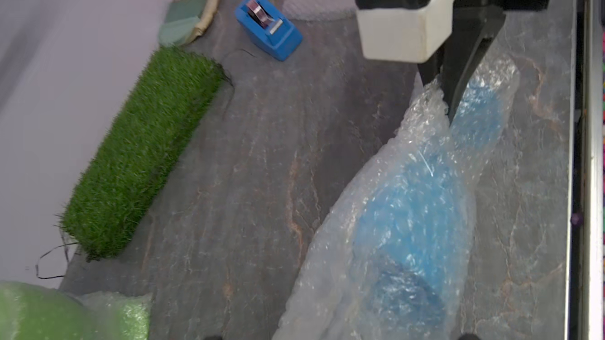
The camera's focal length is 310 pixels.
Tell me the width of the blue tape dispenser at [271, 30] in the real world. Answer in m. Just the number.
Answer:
0.059
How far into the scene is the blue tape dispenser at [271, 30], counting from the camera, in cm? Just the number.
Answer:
45.8
